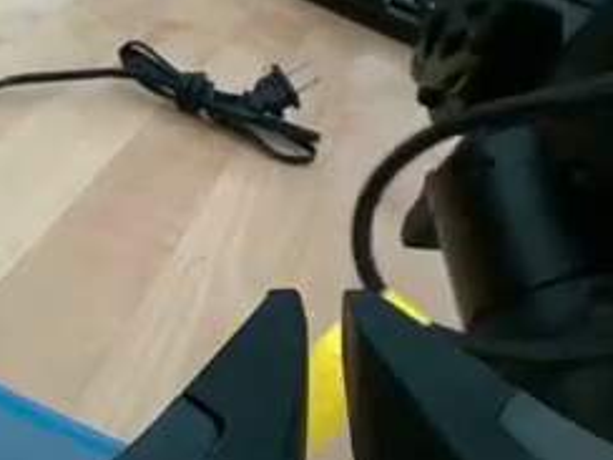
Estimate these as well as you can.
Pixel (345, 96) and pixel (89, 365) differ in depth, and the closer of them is pixel (89, 365).
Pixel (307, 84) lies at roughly 22 inches from the camera.
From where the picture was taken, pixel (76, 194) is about 14 inches away.
